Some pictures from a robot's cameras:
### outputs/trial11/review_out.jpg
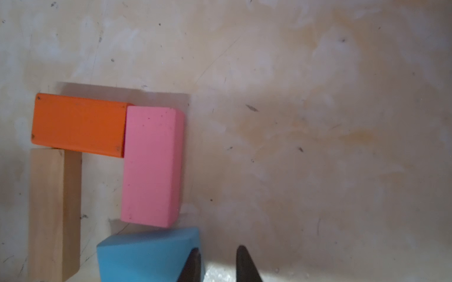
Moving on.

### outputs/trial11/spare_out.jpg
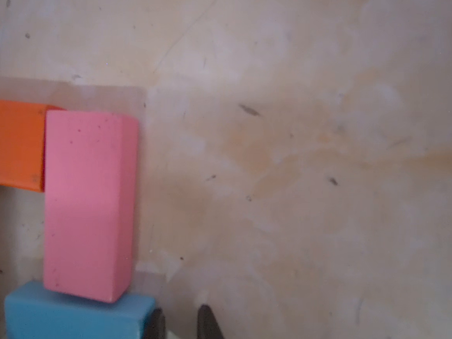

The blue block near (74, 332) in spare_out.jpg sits 8.3 cm from the camera.
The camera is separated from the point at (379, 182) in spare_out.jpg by 9.2 cm.
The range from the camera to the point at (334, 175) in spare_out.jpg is 9.2 cm.
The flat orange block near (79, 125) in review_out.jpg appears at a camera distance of 11.0 cm.
